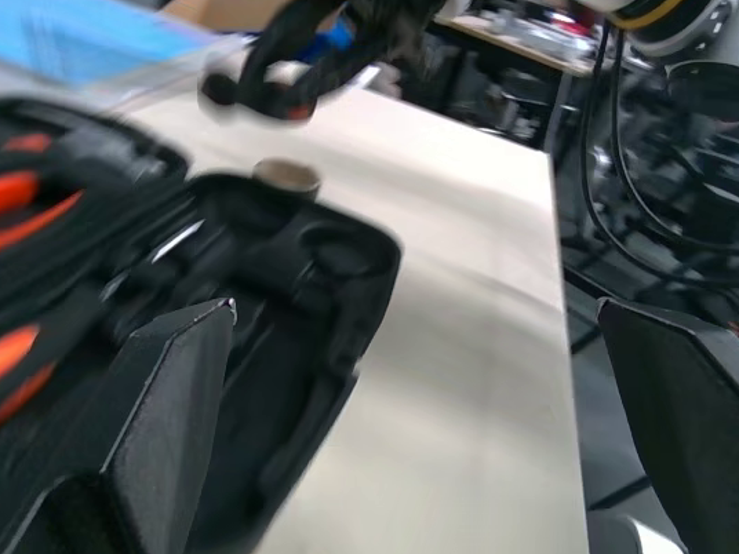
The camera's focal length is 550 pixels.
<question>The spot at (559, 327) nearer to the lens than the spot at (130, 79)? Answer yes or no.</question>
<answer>Yes</answer>
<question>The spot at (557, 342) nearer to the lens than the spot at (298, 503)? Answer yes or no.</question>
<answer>No</answer>
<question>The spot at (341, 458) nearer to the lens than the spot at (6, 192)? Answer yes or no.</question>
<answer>Yes</answer>
